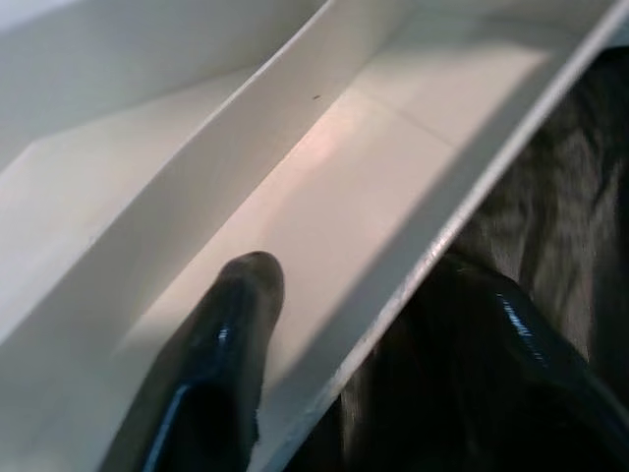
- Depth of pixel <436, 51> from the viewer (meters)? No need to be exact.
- Estimated at 0.14 m.
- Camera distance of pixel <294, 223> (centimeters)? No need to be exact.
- 13 cm from the camera.
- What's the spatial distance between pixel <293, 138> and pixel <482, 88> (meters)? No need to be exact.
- I get 0.06 m.
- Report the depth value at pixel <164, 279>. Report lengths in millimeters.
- 128 mm.
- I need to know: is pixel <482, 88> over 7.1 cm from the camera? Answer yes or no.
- Yes.
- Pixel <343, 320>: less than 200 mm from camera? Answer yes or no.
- Yes.
